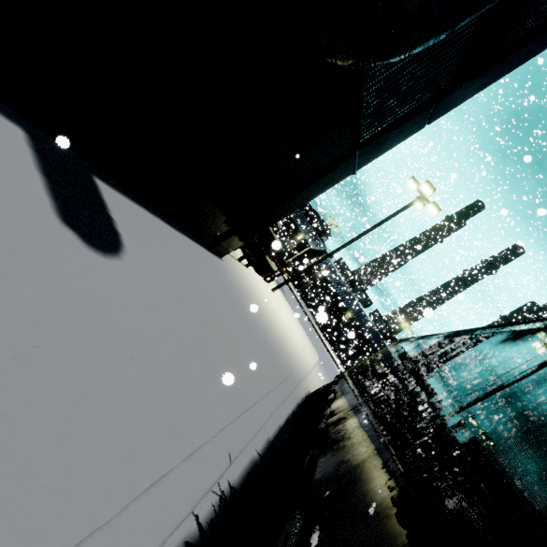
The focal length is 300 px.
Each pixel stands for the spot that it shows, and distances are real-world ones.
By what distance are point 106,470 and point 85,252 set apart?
7.11ft

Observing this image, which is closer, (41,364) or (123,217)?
(41,364)

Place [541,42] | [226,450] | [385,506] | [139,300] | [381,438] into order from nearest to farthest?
[385,506] → [381,438] → [226,450] → [139,300] → [541,42]

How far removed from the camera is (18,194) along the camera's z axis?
286 cm

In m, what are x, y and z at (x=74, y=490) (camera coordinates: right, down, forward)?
(-1.20, 1.31, 1.80)

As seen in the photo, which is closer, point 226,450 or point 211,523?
point 211,523

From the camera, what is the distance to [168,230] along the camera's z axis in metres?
6.32

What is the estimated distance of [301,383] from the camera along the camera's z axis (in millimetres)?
10682

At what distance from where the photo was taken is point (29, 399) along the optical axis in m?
1.87

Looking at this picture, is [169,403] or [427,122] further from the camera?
[427,122]

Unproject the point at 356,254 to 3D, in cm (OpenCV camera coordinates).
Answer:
(224, -49, 802)

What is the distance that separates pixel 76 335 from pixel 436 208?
674 inches

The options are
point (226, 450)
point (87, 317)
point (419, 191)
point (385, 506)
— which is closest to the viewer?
point (385, 506)

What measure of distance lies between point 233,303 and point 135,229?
3.49 meters

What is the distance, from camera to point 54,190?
341cm

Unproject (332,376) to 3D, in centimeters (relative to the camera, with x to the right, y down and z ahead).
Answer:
(465, 815, 2345)

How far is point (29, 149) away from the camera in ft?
11.2

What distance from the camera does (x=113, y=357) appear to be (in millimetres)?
2725

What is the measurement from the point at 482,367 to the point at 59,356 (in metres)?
3.56

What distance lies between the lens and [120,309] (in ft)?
10.6

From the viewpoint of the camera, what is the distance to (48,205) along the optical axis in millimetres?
3155

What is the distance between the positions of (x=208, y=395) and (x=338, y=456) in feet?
6.10

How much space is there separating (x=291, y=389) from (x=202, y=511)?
5.17 meters
